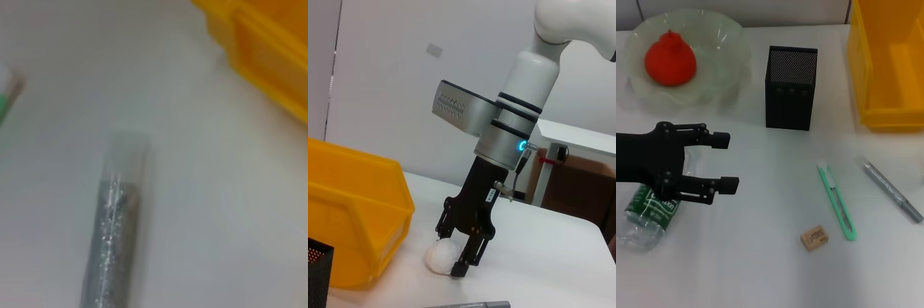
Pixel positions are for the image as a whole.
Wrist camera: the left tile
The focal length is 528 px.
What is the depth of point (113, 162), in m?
0.209
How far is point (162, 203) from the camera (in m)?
0.205
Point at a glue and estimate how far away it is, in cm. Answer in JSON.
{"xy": [109, 260], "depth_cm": 19.6}
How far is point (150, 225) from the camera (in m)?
0.203
